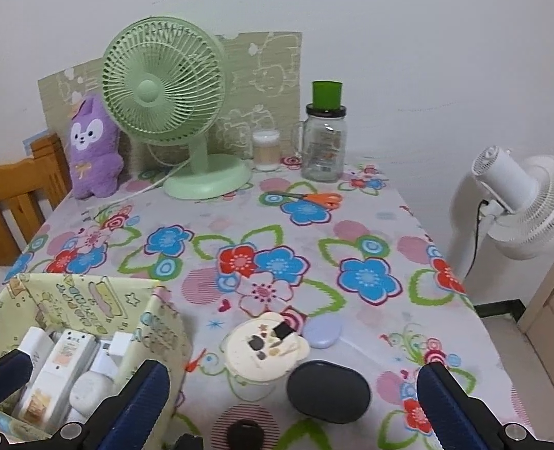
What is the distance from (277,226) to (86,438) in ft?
1.387

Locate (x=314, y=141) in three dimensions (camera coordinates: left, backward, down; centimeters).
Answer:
(-6.5, -55.9, -15.2)

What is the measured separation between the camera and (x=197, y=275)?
388 mm

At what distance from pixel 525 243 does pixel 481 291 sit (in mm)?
628

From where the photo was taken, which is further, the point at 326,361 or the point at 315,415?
the point at 326,361

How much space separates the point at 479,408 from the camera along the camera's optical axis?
65mm

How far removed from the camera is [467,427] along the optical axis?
0.196 feet

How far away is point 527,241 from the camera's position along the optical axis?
536mm

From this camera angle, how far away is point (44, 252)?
0.452 metres

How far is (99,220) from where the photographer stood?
0.521m

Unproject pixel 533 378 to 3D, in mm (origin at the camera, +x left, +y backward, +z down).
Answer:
(-1057, -868, 580)

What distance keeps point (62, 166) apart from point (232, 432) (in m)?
0.706

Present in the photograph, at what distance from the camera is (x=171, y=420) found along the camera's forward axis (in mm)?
231

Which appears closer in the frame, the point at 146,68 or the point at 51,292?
the point at 51,292

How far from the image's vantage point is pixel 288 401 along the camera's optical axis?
0.809ft

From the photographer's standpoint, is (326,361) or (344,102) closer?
(326,361)

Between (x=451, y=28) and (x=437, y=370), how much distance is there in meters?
0.753

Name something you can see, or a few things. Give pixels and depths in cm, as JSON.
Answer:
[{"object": "dark oval case", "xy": [329, 392], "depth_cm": 23.8}, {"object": "yellow box", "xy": [161, 335], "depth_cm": 22.6}]
